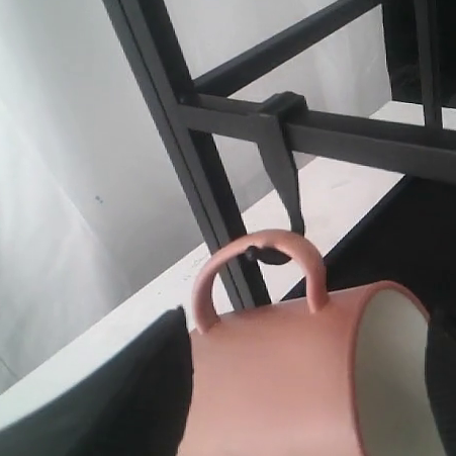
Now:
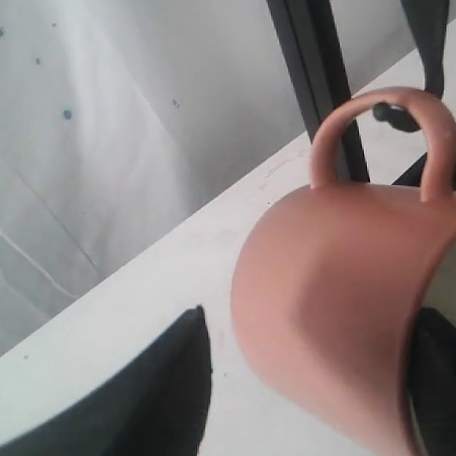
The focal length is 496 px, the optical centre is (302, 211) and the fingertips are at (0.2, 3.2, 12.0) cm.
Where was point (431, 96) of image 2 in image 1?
[296, 235]
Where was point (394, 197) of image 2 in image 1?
[286, 314]
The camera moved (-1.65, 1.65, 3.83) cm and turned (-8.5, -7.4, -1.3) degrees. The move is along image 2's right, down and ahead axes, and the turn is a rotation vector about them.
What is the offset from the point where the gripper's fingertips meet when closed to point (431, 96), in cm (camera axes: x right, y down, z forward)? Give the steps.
In image 1: (296, 235)
Lens distortion: small
Corrected for the turn = (296, 235) rotated by (8.5, 7.4, 1.3) degrees = (361, 162)
Shift in x = 361 - 431 = -70 px
Pixels from centre = 361 - 302 = 59 px
Depth = (focal length * move right - pixels from centre * move ahead) / shift = (496 * (-1.65) - 59 * 3.83) / (-70) = (-818.4 - 225.97) / (-70) = -1044.37 / (-70) = 14.9 cm
Right of the camera = (x - centre x) * depth / focal length = (431 - 302) * 14.9 / 496 = 3.9 cm
Down from the camera = (y - centre y) * depth / focal length = (96 - 211) * 14.9 / 496 = -3.5 cm
From the fingertips = (right, down, depth) - fingertips = (3.9, -3.5, 14.9) - (0.2, 3.2, 12.0) = (3.7, -6.7, 2.9) cm
Between the fingers? no
